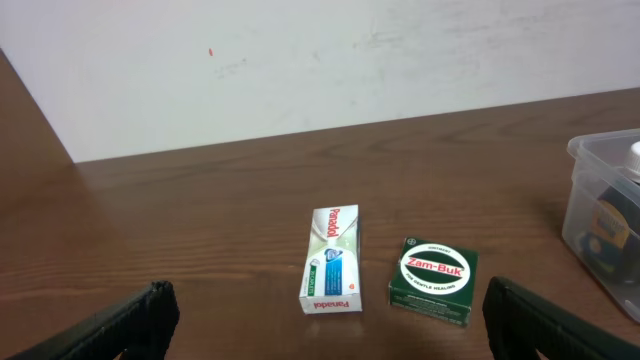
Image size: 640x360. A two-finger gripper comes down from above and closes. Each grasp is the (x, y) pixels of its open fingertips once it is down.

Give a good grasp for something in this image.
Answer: [[302, 261], [370, 258]]

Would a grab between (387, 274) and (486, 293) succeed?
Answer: Yes

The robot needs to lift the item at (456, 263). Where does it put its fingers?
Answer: [[387, 270], [487, 295]]

